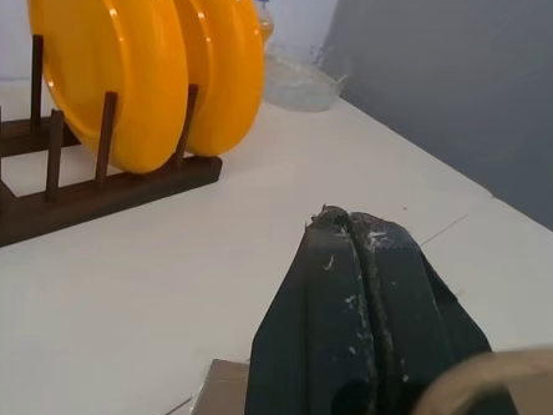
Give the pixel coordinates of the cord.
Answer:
(508, 372)

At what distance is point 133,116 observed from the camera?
351 mm

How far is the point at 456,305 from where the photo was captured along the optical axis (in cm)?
6.9

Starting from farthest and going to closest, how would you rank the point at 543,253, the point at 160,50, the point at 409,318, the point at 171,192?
the point at 543,253
the point at 171,192
the point at 160,50
the point at 409,318

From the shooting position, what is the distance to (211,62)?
378mm

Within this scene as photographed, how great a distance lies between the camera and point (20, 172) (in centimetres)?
40.9

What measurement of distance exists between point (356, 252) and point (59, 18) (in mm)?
383

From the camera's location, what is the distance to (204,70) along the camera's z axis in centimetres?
38.6

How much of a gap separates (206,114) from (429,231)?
270 millimetres

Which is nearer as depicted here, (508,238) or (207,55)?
(207,55)

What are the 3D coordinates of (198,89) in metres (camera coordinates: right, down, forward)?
(-0.063, -0.096, 0.401)

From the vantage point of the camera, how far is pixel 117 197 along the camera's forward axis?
1.302 ft

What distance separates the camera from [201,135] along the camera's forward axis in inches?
16.92

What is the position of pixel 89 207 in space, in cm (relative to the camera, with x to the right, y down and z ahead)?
(-14.1, 0.0, 38.1)

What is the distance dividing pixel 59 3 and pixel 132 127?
11.3 centimetres

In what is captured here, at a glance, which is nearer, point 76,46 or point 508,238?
point 76,46

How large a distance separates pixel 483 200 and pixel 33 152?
519 mm

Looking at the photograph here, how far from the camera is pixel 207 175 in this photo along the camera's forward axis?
46.1cm
